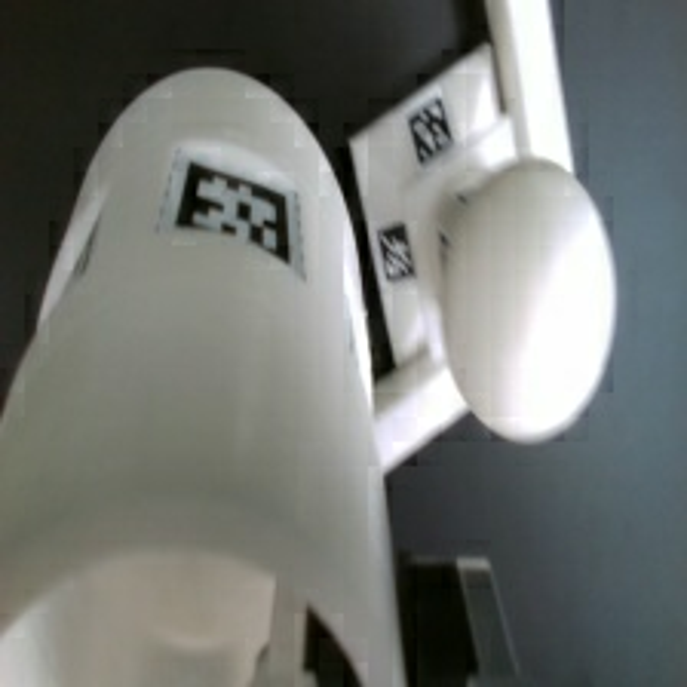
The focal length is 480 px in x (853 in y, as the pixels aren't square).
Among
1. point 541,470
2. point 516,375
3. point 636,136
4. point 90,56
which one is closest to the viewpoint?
point 516,375

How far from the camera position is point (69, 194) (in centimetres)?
27.8

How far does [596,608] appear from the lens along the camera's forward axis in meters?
0.361

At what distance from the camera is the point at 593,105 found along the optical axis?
298 millimetres

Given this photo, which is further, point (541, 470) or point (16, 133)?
point (541, 470)

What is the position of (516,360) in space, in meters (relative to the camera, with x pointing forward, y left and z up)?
(0.169, -0.059, -0.004)

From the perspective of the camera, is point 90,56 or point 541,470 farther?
point 541,470

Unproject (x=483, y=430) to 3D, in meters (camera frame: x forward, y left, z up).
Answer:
(0.328, -0.091, -0.035)

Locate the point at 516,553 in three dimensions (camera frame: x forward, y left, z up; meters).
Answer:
(0.347, -0.120, -0.087)

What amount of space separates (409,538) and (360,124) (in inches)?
6.37

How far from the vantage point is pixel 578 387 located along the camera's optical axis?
0.169 m

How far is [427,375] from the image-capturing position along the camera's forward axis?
0.967 ft

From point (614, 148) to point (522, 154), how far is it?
73 mm

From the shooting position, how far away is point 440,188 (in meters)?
0.234

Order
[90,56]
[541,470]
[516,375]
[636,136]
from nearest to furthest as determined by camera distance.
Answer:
1. [516,375]
2. [90,56]
3. [636,136]
4. [541,470]

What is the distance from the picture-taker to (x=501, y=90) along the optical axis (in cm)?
27.8

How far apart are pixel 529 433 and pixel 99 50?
0.809 feet

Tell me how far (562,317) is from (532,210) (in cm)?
2.3

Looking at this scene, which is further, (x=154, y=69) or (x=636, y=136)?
(x=636, y=136)

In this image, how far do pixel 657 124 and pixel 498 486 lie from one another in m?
0.164

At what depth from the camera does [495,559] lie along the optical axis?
346mm

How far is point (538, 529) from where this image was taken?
0.345 metres

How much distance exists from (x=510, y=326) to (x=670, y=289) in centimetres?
22.2
